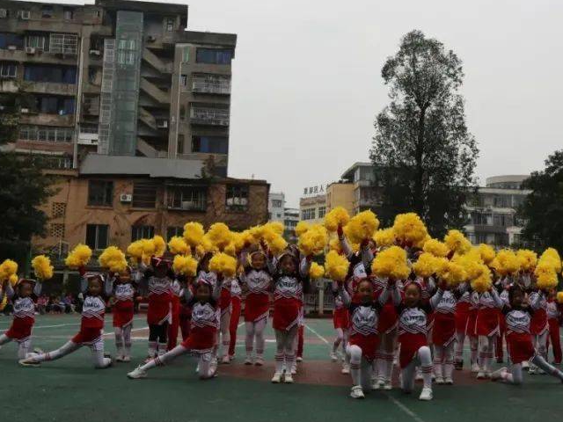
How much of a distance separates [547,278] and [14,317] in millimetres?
8658

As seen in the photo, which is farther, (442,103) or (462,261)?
(442,103)

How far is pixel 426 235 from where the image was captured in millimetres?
10593

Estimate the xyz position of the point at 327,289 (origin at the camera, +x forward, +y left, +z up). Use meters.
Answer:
(10.94, -0.68, -1.15)

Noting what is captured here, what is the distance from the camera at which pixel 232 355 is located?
1416 centimetres

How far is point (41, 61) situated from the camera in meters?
58.5

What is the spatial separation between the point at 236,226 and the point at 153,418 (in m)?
42.9

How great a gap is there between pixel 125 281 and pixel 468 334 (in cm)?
606

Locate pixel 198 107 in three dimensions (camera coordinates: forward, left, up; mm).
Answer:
(59789, 6544, 8205)

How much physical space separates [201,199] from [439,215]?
57.8ft

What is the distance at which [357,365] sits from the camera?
367 inches

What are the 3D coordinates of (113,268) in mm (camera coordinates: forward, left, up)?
(12651, 2775, -950)

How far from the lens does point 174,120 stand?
59757 millimetres

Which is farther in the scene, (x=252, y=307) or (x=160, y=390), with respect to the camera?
(x=252, y=307)

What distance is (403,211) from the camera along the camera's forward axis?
3903 centimetres

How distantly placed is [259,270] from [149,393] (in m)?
2.95

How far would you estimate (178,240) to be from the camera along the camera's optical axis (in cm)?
1222

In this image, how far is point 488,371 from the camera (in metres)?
11.7

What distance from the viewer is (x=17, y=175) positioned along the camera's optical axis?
36.5m

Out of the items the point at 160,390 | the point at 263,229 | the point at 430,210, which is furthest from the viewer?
the point at 430,210

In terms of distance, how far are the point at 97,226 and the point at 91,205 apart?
1.45m

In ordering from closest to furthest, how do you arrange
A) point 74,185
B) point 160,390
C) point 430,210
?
point 160,390
point 430,210
point 74,185

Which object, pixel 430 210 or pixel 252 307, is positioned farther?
pixel 430 210
